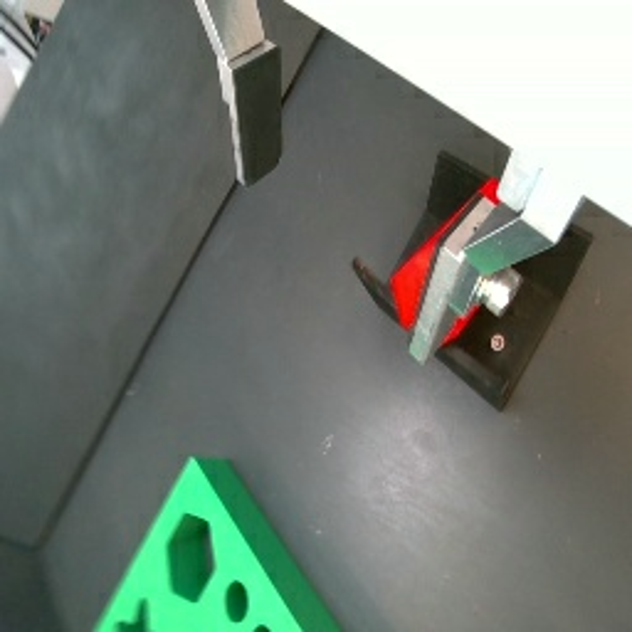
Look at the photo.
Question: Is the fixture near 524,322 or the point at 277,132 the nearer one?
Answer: the point at 277,132

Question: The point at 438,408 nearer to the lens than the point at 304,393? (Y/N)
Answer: Y

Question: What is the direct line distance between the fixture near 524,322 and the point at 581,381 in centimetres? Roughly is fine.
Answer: 5cm

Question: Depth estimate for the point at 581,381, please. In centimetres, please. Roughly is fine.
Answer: 27cm

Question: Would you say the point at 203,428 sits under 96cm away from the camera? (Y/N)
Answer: Y

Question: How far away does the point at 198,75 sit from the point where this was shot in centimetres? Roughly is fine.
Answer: 41cm

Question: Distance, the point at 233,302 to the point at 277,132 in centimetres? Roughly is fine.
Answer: 27cm

